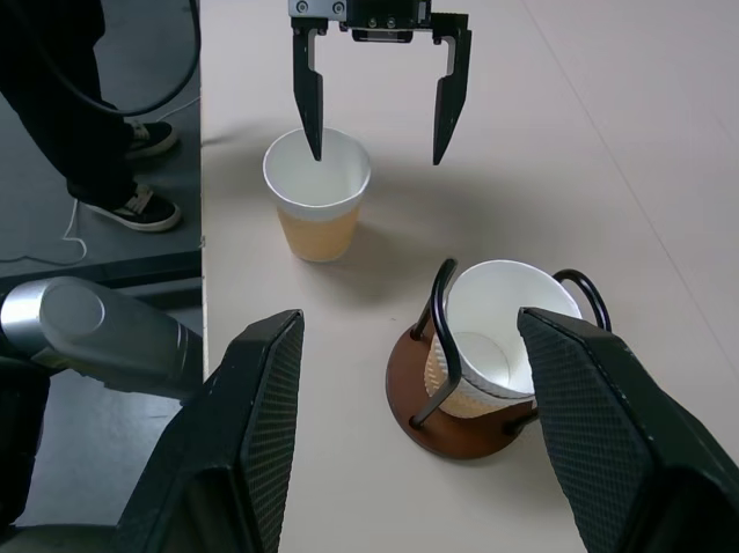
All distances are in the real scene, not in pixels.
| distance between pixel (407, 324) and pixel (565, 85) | 348 mm. |
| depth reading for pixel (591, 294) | 282 mm. |
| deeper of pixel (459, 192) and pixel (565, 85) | Pixel (565, 85). |
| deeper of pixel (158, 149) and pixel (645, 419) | Pixel (158, 149). |
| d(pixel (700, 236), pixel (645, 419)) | 452 mm. |
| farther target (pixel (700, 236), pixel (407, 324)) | Pixel (700, 236). |
